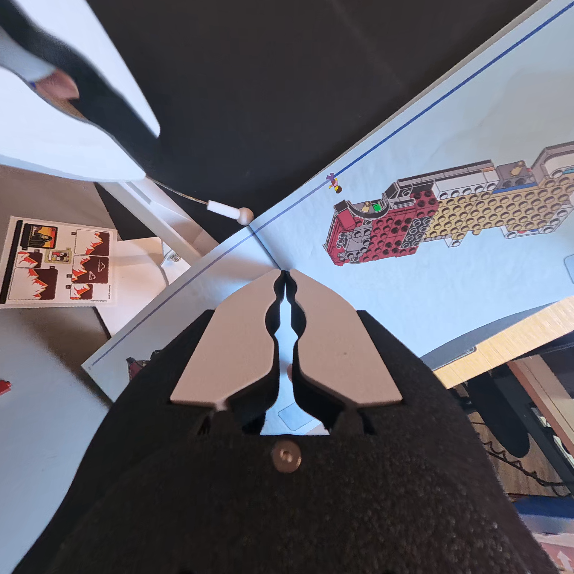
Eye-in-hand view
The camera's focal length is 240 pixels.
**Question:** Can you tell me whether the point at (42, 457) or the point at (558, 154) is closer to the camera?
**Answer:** the point at (558, 154)

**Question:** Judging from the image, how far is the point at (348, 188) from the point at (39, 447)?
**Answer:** 276 millimeters

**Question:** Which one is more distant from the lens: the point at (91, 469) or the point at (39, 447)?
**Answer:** the point at (39, 447)

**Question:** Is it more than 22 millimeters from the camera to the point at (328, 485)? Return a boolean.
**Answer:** true

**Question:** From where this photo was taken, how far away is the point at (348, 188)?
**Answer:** 127 millimeters

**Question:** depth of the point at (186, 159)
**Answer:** 136 millimeters

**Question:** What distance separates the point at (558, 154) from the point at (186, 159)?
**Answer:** 179 millimeters

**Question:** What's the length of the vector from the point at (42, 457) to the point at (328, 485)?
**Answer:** 241 millimeters

